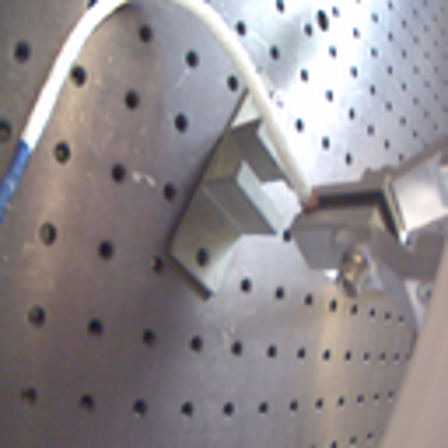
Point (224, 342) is 0.0 centimetres above the tabletop.
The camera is 14.5 centimetres above the tabletop.
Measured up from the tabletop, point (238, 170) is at 2.8 centimetres.
